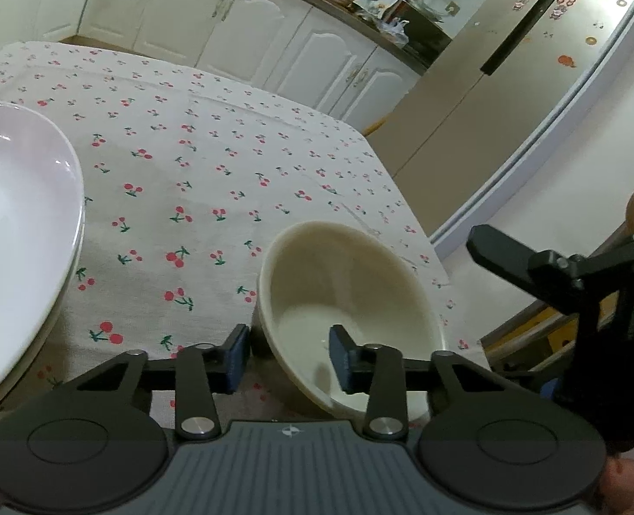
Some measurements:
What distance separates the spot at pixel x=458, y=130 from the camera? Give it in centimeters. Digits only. 82.6
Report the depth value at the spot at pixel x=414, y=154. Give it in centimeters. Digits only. 98.0
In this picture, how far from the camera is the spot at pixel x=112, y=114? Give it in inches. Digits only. 6.7
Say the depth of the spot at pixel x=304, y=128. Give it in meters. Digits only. 0.322
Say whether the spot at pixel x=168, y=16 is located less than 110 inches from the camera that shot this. yes
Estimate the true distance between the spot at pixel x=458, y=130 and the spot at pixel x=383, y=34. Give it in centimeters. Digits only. 77.7
